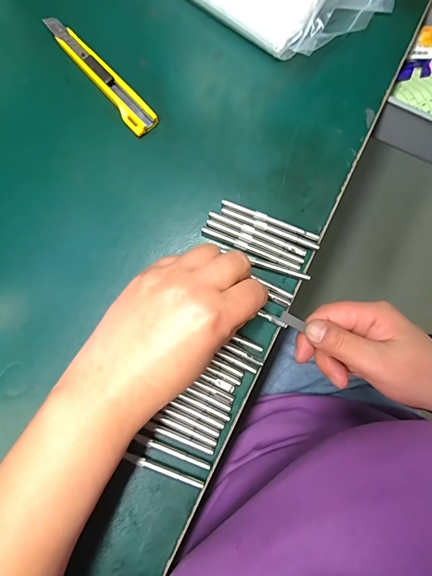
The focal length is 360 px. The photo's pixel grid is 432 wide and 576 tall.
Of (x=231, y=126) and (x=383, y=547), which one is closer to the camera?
(x=383, y=547)

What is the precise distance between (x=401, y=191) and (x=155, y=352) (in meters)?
1.096

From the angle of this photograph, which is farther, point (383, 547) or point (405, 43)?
point (405, 43)

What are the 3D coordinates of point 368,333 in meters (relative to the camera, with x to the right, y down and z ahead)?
(0.109, 0.033, 0.255)

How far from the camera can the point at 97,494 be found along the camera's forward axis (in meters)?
0.179

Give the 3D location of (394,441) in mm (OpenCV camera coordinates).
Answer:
(113, 97, 226)

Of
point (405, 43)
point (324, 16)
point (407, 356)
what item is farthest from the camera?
point (405, 43)

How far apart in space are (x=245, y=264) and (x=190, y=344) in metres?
0.062

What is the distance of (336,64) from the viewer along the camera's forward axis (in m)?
0.309

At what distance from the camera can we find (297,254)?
26.9cm

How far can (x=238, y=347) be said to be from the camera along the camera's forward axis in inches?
10.11

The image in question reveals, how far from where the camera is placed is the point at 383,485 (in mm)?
201

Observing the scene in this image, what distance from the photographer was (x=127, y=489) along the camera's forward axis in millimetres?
241

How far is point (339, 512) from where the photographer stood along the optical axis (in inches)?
7.78

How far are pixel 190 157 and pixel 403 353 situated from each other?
215 millimetres

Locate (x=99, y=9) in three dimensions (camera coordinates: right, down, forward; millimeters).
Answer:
(-105, -252, 322)

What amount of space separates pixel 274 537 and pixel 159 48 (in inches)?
14.87

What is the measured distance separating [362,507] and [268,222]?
0.631 ft

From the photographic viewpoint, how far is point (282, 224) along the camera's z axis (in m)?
0.272

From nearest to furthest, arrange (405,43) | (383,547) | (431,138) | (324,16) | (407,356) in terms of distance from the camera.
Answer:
(383,547), (407,356), (324,16), (405,43), (431,138)

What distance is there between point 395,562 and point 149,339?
0.160 metres

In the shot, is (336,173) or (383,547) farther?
(336,173)

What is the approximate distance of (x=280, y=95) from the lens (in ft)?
0.984
